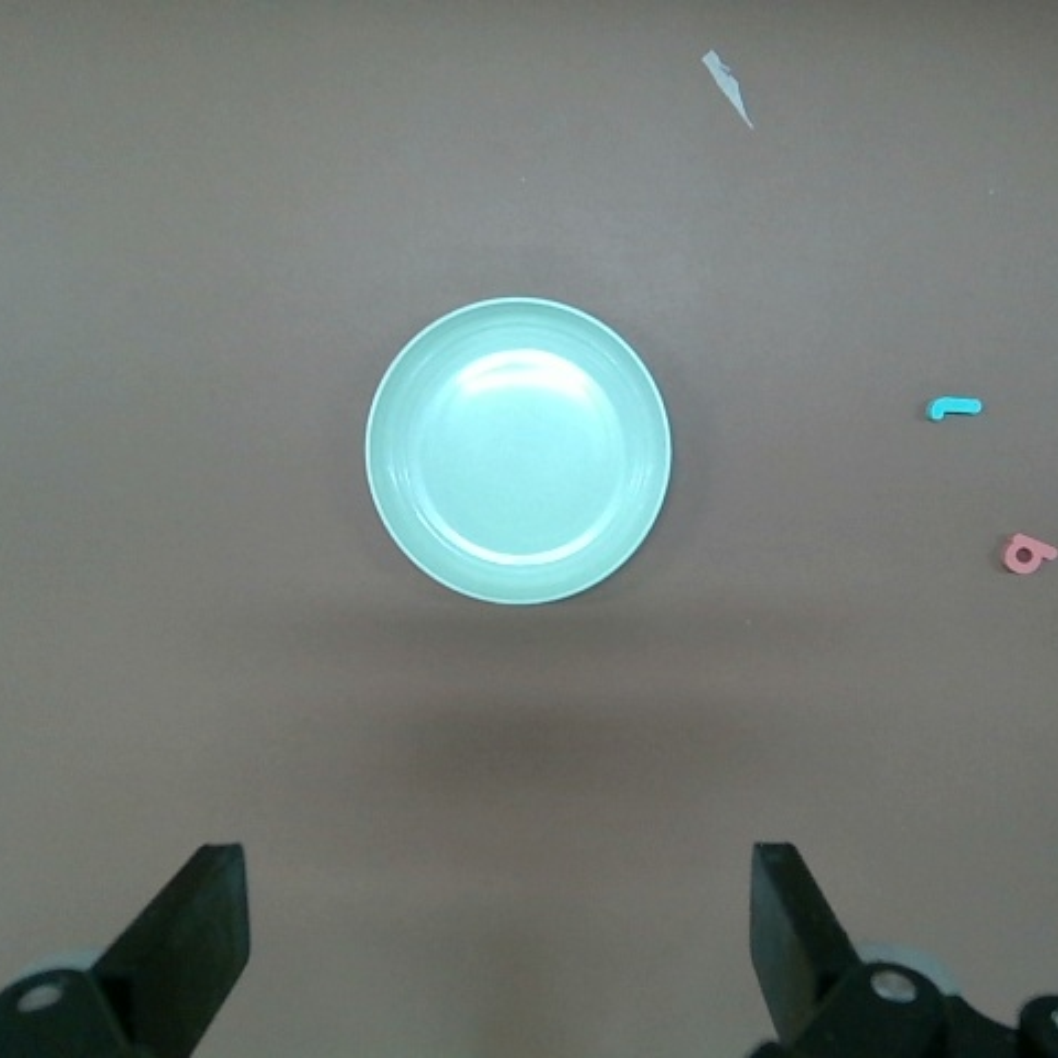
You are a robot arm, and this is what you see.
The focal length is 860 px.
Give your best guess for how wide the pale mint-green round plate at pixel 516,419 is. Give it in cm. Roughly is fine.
20
